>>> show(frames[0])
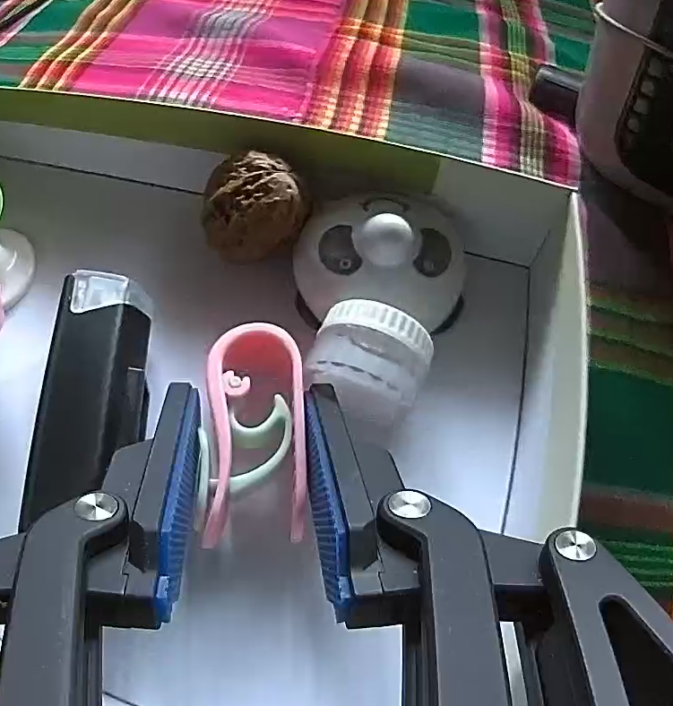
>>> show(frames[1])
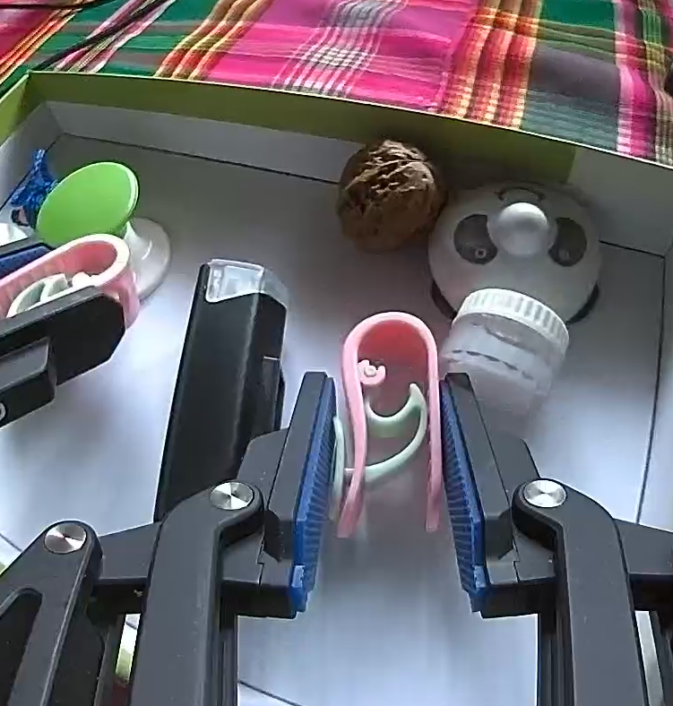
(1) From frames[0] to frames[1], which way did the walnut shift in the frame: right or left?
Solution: right
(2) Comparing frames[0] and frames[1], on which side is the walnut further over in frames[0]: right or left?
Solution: left
